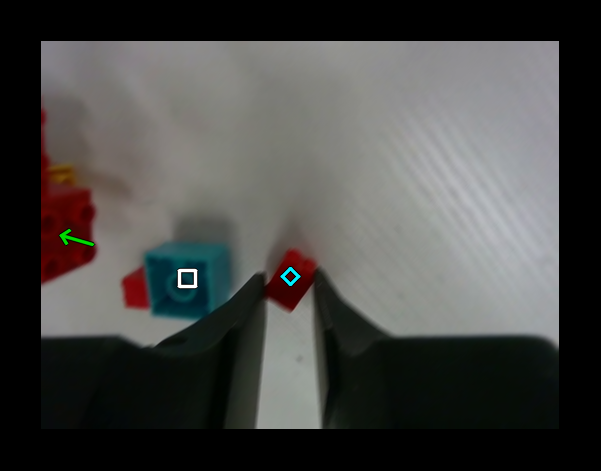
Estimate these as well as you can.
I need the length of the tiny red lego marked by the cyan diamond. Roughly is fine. 24 mm
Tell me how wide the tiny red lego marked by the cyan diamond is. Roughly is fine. 16 mm
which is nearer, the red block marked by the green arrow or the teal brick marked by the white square the red block
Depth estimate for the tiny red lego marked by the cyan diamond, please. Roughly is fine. 138 mm
